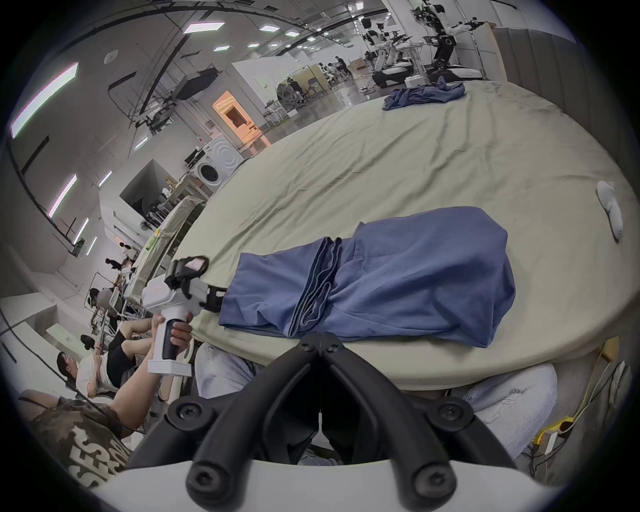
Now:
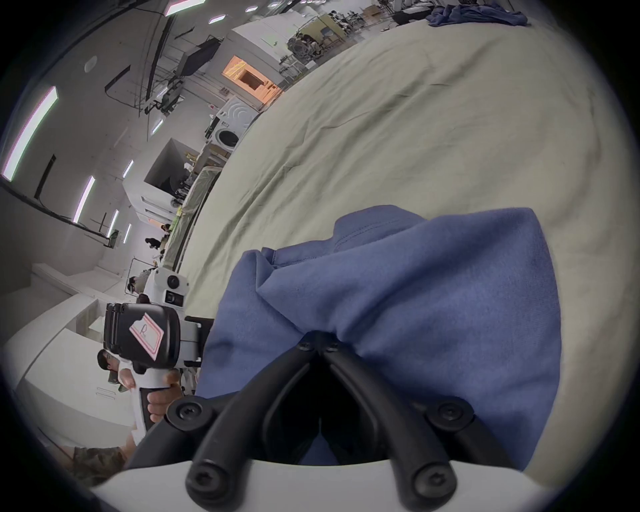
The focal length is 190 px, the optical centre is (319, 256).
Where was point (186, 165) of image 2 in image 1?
[164, 190]
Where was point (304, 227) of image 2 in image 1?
[287, 236]
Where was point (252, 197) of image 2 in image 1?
[252, 224]
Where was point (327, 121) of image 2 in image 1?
[301, 185]
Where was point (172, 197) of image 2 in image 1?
[143, 219]
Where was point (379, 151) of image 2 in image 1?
[322, 206]
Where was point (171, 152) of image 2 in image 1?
[149, 174]
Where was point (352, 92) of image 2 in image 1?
[318, 168]
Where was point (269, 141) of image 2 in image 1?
[260, 189]
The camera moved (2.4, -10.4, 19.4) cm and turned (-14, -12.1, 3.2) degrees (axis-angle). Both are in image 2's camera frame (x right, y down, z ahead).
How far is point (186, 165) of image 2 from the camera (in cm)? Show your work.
In image 1: (164, 190)
Lens distortion: too large to triangulate
Estimated depth ≈ 264.9 cm
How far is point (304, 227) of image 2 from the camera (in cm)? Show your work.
In image 1: (287, 236)
Lens distortion: small
With the camera's turn undone = (287, 236) rotated by (14, 12.1, -3.2) degrees = (324, 188)
Shift in y = 188 − 227 = -39 px
Pixels from centre = 188 − 256 = -68 px
Depth = (focal length × move down − pixels from centre × move ahead) ÷ shift = (190 × (-10.4) − (-68) × 19.4) ÷ (-39) = (-1976 − (-1319.2)) ÷ (-39) = -656.8 ÷ (-39) = 16.8 cm
